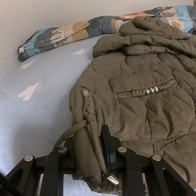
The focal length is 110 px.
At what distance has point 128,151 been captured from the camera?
0.075 m

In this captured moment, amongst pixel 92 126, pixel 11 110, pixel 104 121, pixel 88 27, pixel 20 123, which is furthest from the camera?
pixel 88 27

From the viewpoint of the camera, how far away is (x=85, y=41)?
67.1 cm

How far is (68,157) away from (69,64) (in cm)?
39.7

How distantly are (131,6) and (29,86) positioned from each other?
121.2 cm

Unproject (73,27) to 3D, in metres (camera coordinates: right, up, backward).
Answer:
(-0.177, 0.531, -0.713)

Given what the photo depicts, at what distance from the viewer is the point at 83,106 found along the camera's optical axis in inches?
5.22

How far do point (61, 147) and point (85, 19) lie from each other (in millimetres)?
1291

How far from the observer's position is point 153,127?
5.64 inches

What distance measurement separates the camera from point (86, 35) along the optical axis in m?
0.699

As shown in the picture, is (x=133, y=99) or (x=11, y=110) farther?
(x=11, y=110)

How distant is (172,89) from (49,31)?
98.0 centimetres

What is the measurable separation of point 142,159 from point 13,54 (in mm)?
1046

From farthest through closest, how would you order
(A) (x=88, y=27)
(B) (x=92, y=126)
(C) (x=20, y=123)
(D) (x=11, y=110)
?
(A) (x=88, y=27), (D) (x=11, y=110), (C) (x=20, y=123), (B) (x=92, y=126)

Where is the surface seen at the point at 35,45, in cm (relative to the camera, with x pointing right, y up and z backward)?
(-47.3, 41.2, -70.3)

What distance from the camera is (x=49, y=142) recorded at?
0.185m

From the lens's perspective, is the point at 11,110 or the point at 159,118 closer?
the point at 159,118

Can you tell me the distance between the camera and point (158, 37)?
25.9cm

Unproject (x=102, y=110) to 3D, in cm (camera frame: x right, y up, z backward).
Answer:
(0.7, -1.7, -15.5)

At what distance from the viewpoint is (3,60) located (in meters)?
0.595

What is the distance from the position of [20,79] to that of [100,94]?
477mm

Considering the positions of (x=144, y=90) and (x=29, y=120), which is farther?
(x=29, y=120)

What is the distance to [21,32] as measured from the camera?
0.751 metres
